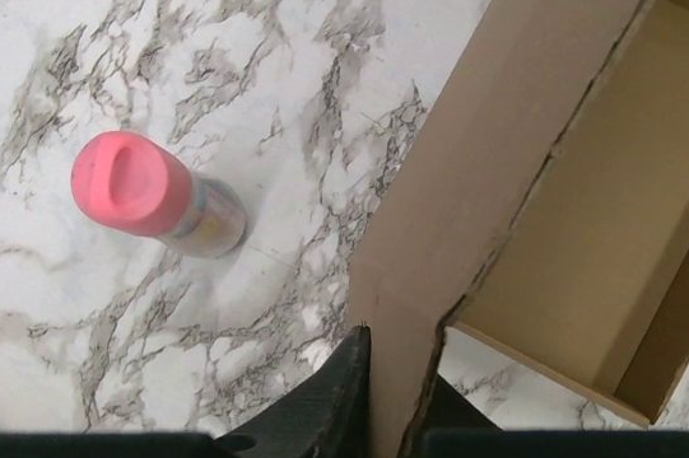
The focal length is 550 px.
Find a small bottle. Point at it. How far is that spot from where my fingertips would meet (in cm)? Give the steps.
Where the fingertips would meet: pixel (383, 339), depth ≈ 14.9 cm
Small bottle: pixel (140, 194), depth ≈ 23.2 cm
Forward = object depth − fingertip depth = 23.2 − 14.9 = 8.3 cm
Right of the fingertips ≈ -10.7 cm
Down from the fingertips ≈ -5.1 cm
Straight-line distance = √(forward² + right² + down²) = √(8.3² + (-10.7)² + (-5.1)²) = 14.5 cm
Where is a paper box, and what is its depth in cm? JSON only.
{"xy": [564, 228], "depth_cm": 35.3}
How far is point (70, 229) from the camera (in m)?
0.355
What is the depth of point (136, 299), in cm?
35.2
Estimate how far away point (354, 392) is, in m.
0.098
